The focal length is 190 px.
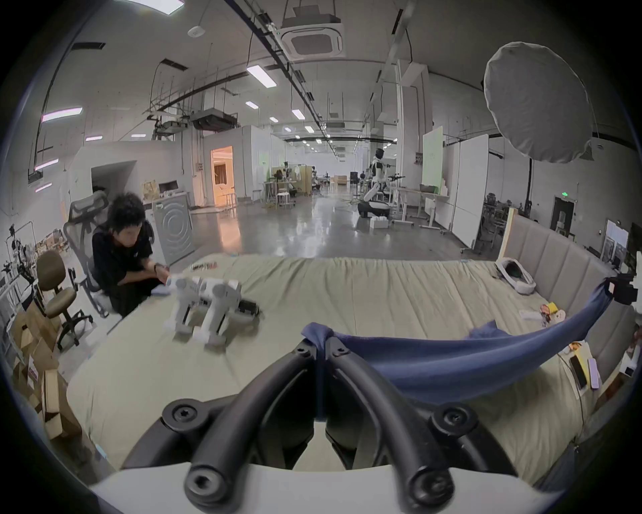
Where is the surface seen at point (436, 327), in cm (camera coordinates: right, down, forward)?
(37.1, 22.4, 51.3)

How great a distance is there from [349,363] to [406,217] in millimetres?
4674

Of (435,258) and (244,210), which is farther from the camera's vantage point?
(244,210)

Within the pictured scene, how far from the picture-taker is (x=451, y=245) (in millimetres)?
2588

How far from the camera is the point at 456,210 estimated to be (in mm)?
2764

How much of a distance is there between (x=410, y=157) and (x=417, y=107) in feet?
5.703

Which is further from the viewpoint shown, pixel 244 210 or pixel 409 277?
pixel 244 210

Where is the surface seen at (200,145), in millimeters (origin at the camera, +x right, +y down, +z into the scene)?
(-4544, -4231, 5395)

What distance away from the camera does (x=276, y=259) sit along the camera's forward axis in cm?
98.2

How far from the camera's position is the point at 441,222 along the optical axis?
11.236 feet

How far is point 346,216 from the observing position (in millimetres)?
4264

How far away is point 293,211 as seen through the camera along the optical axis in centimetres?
477.8

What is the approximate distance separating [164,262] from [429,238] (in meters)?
3.913

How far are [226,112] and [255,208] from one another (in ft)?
13.233

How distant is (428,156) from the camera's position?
3.391 metres

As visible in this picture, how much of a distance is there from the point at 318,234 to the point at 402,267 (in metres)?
2.257

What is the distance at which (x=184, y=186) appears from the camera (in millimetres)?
5494

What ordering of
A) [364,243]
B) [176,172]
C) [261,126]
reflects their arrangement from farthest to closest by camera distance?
[261,126] > [176,172] > [364,243]

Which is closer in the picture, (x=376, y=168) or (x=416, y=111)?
(x=376, y=168)

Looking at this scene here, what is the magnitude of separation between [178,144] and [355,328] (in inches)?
317.11

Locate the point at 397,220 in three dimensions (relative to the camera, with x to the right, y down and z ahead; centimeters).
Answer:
(155.5, -77.0, 363.3)

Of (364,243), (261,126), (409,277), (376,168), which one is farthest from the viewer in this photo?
(261,126)

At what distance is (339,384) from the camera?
0.073m
